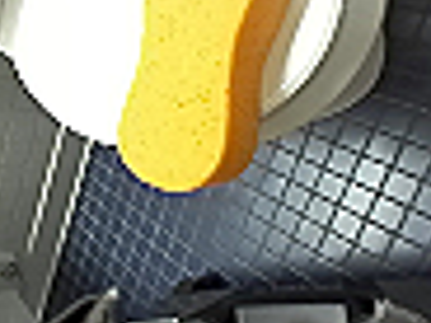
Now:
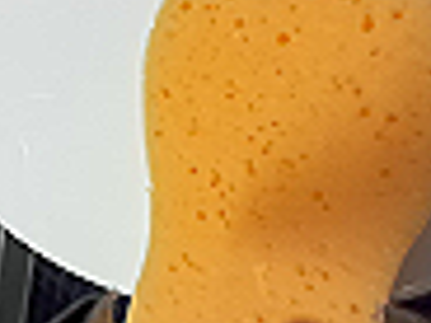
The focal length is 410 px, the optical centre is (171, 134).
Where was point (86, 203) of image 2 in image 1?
[111, 93]
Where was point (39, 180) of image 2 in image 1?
[84, 84]
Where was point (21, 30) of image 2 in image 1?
out of view
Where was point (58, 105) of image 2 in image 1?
[102, 35]
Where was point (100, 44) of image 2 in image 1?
out of view
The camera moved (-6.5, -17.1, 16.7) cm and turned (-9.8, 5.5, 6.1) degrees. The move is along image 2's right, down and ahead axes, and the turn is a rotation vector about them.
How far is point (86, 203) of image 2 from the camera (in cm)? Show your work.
Match in image 1: (111, 93)
Lens distortion: small
With the camera's turn undone = (111, 93) rotated by (9.8, -5.5, -6.1) degrees = (59, 28)
Disparity in y = 28 - 203 = -175 px
Pixels from centre = 28 - 134 = -106 px
Depth = (focal length * move down - pixels from centre * move ahead) / disparity = (410 * (-17.1) - (-106) * 16.7) / (-175) = (-7011 - (-1770.2)) / (-175) = -5240.8 / (-175) = 29.9 cm
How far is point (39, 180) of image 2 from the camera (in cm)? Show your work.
Match in image 1: (84, 84)
Lens distortion: small
With the camera's turn undone = (84, 84) rotated by (9.8, -5.5, -6.1) degrees = (29, 21)
Disparity in y = 21 - 180 = -159 px
Pixels from centre = 21 - 134 = -113 px
Depth = (focal length * move down - pixels from centre * move ahead) / disparity = (410 * (-17.1) - (-113) * 16.7) / (-159) = (-7011 - (-1887.1)) / (-159) = -5123.9 / (-159) = 32.2 cm
